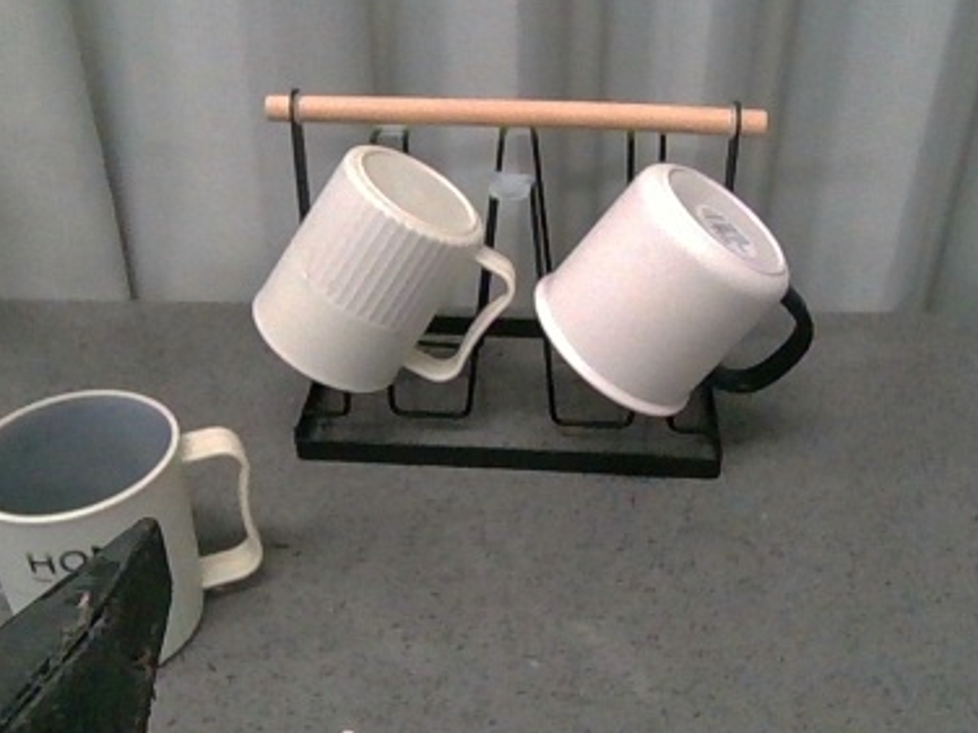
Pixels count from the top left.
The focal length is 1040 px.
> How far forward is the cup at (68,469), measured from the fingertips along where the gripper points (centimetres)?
27.3
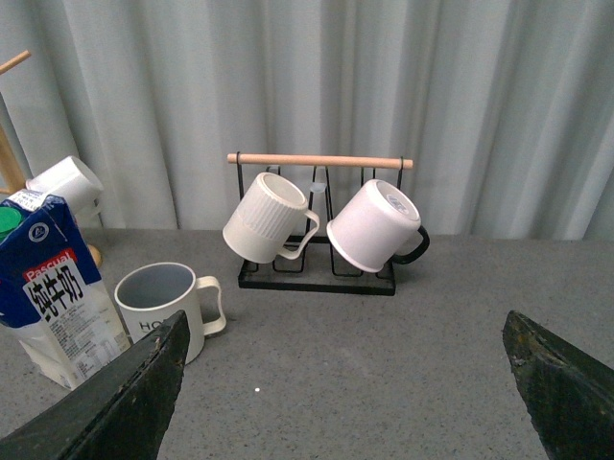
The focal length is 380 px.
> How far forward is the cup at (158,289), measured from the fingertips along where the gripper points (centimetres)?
27.8
